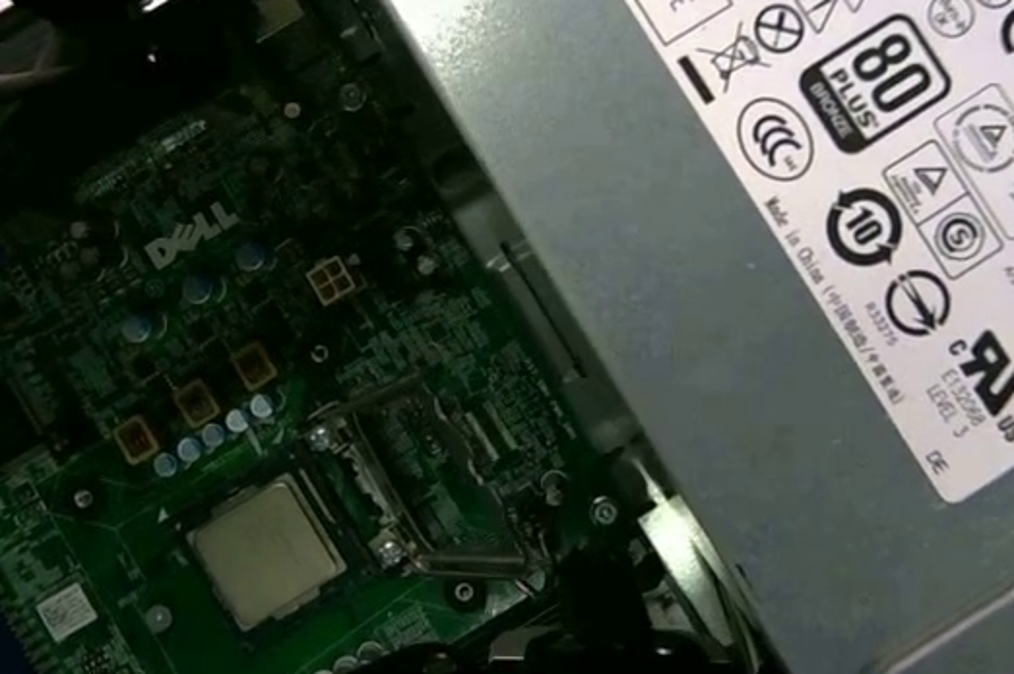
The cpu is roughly 0.032 m across.
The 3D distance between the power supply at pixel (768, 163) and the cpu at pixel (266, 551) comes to 0.183 m.
